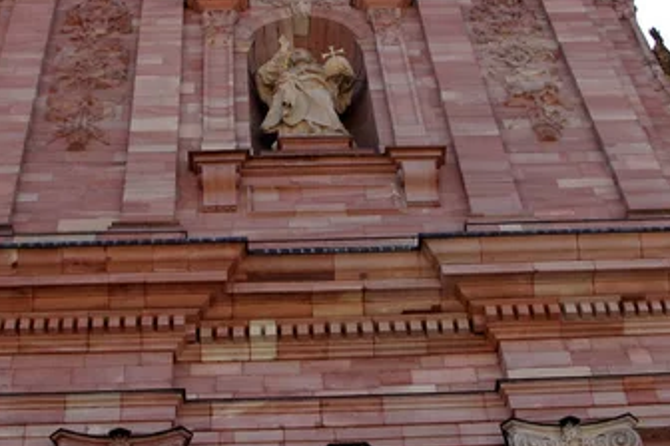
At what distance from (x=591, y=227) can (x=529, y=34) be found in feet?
13.8

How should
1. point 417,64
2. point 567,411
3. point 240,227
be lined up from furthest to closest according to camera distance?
point 417,64 → point 240,227 → point 567,411

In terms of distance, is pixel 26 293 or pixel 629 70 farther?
pixel 629 70

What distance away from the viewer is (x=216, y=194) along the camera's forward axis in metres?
14.4

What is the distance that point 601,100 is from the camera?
52.2 ft

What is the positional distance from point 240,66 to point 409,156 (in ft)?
9.50

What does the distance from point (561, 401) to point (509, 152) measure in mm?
3769

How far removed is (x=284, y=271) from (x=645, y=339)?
299 centimetres

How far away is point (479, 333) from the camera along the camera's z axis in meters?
12.8

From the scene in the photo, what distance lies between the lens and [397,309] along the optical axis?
1285cm

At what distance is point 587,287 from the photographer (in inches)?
506

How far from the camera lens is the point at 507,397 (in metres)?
12.1

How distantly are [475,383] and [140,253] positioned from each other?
2929 mm

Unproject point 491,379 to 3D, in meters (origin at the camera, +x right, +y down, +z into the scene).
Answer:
(1.24, 1.24, 12.45)

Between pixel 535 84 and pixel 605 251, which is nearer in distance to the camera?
pixel 605 251

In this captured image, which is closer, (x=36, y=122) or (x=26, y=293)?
(x=26, y=293)

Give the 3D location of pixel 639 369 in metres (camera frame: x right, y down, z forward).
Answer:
(2.39, 1.15, 12.42)

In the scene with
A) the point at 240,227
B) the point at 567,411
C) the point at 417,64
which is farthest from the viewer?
the point at 417,64

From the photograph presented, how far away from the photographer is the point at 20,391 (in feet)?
39.4

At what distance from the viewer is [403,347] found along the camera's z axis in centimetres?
1268

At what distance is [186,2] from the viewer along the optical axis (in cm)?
1764

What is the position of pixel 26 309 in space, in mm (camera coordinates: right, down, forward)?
(-2482, 699, 12560)

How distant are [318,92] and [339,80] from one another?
18.0 inches
